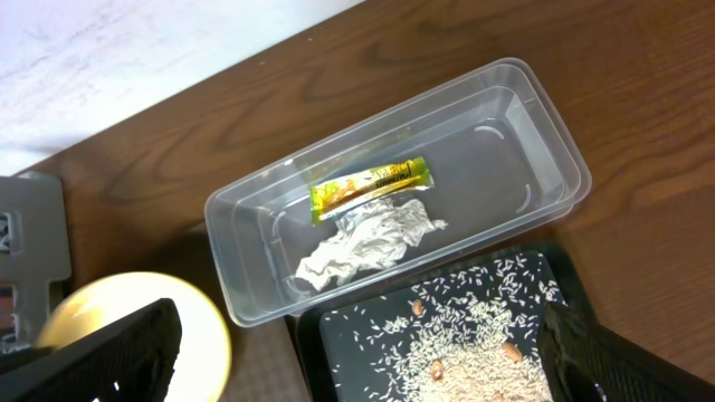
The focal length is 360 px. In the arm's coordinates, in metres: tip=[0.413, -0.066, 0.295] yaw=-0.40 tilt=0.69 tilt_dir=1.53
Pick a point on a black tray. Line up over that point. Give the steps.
Black tray: pixel (311, 344)
Spot straight below the gripper: (435, 291)
Offset right in the picture ≈ -0.136 m
Offset up in the picture ≈ -0.059 m
Picture right, in the arm's axes = (cos(yaw), sin(yaw)) = (cos(-0.40), sin(-0.40)) = (0.921, -0.389)
Picture up, in the arm's axes = (-sin(yaw), cos(yaw)) = (0.389, 0.921)
Move = offset right × picture right + offset up × picture up = -0.136 × (0.921, -0.389) + (-0.059) × (0.389, 0.921) = (-0.148, -0.001) m
New position = tip + move = (0.413, -0.066) + (-0.148, -0.001) = (0.265, -0.067) m
Distance to move = √((-0.148)² + (-0.001)²) = 0.148 m
Lined up before the move (within 0.02 m)? 0.148 ≥ 0.02, so no
